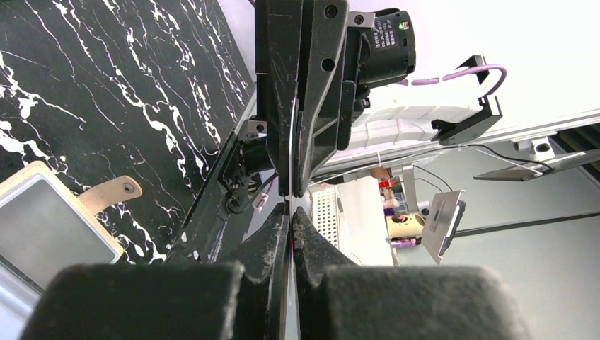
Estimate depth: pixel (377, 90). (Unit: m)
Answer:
0.383 metres
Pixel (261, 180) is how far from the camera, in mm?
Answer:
634 millimetres
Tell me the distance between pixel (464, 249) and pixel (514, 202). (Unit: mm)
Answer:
807 millimetres
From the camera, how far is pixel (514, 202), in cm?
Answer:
334.3 centimetres
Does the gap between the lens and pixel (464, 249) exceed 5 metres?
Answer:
No
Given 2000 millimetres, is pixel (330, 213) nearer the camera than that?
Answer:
Yes
